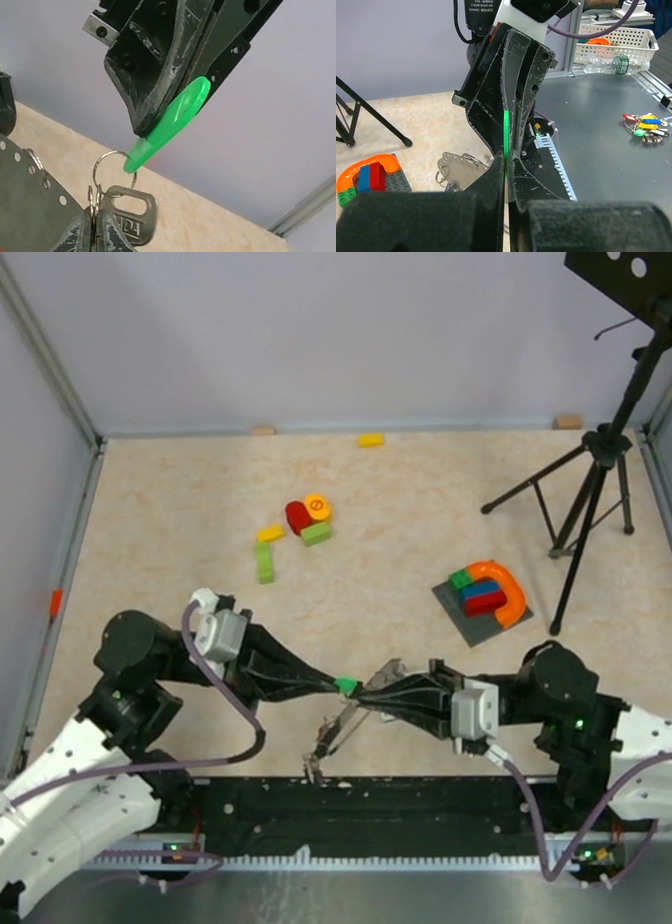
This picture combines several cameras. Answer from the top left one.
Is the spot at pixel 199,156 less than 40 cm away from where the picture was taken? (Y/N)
N
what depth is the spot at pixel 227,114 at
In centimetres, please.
~82.9 cm
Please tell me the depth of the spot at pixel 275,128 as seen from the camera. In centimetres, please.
~86.3 cm
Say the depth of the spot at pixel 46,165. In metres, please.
~0.602 m
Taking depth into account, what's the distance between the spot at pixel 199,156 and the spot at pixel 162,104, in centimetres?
~73.3 cm
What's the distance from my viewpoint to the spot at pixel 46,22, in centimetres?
~68.3 cm
